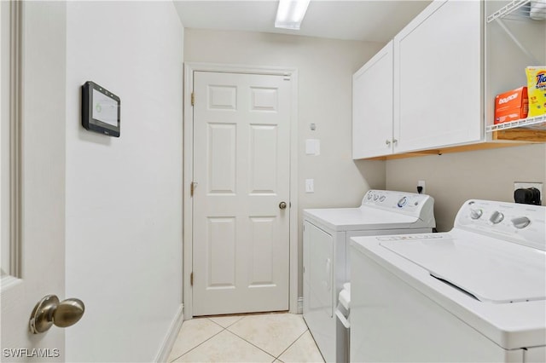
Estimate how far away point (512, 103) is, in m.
1.017
